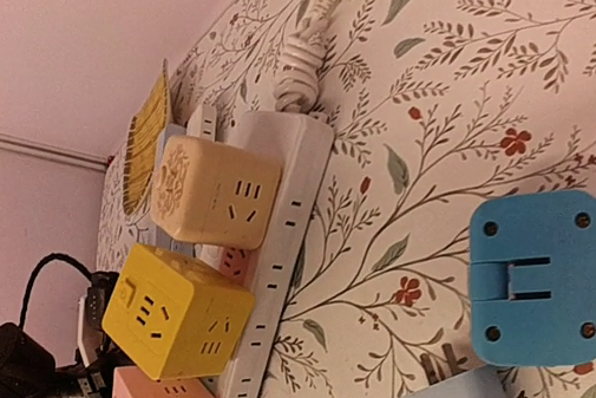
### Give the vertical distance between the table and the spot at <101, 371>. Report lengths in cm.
9.2

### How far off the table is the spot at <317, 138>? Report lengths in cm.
1.6

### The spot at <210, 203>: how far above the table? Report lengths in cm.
7.5

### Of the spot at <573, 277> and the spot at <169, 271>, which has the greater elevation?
spot at <169, 271>

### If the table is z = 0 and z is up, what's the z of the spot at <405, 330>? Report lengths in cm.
0.0

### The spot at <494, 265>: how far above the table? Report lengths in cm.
2.4

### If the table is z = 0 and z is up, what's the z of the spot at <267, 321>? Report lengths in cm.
1.6

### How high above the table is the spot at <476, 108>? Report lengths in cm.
0.0

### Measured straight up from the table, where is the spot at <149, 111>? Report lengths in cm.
2.1

